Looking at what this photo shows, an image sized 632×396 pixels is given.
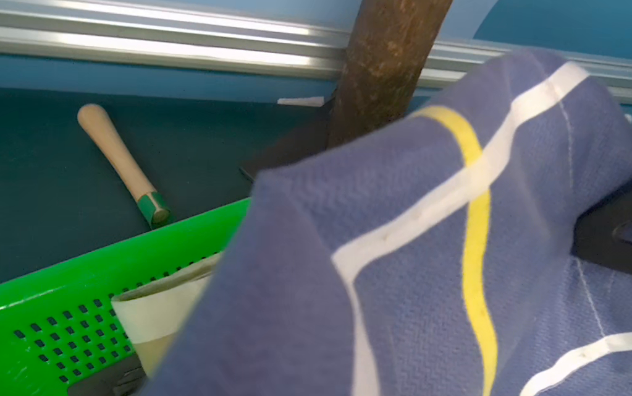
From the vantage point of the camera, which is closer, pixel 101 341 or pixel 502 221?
pixel 502 221

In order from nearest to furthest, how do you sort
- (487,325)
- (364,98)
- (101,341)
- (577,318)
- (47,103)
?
1. (487,325)
2. (577,318)
3. (101,341)
4. (364,98)
5. (47,103)

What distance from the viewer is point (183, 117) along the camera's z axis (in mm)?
396

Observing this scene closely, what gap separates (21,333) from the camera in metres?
0.22

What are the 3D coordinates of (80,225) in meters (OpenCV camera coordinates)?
(-0.171, 0.023, 0.332)

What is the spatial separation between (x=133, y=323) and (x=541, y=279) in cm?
17.9

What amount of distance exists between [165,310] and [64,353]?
2.85 inches

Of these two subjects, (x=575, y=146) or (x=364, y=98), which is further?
(x=364, y=98)

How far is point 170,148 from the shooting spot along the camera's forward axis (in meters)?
0.38

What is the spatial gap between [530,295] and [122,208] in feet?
1.00

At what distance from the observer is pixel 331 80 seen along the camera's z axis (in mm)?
398

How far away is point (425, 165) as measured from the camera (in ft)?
0.32

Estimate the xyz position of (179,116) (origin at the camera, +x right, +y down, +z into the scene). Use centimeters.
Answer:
(-11.6, -6.2, 39.7)

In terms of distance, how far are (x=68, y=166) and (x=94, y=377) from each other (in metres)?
0.18

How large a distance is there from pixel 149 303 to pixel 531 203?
170 millimetres

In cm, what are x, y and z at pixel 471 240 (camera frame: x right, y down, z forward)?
(4.2, 1.1, 10.6)

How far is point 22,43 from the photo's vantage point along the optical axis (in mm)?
355

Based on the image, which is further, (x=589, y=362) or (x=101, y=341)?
(x=101, y=341)

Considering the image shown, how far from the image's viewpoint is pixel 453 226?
0.334ft

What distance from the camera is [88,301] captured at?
0.723ft

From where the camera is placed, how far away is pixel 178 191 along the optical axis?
1.175 ft

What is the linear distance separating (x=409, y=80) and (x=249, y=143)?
162 millimetres

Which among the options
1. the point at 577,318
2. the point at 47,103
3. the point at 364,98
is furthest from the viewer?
the point at 47,103
